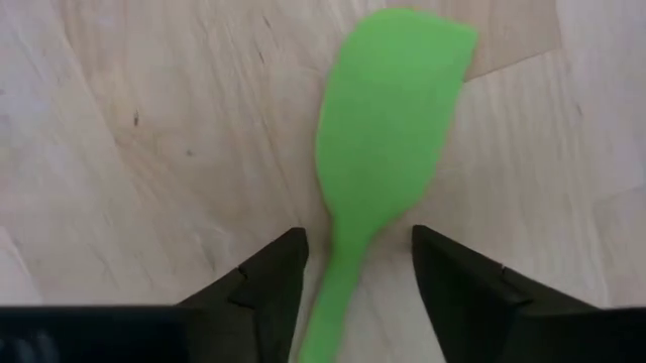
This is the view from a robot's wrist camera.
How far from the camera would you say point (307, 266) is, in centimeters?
9 centimeters.

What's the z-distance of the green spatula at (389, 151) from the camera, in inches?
3 inches.

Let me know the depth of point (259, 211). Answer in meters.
0.09 meters.

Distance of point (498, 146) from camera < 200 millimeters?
Yes.

